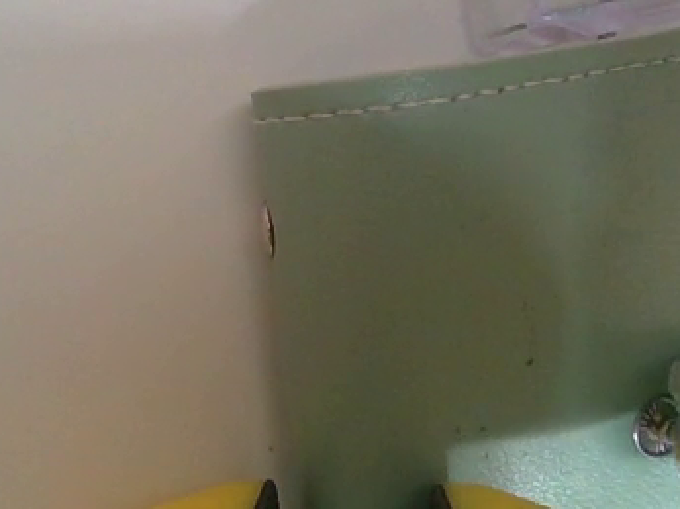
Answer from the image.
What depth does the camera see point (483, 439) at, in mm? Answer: 94 millimeters
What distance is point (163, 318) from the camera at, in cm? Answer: 8.9 centimeters
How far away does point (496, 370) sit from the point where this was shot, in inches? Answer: 3.7 inches
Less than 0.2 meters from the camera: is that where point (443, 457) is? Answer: yes
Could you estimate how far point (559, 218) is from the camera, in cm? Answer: 9.2 centimeters
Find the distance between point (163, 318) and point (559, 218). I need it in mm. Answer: 48 millimeters
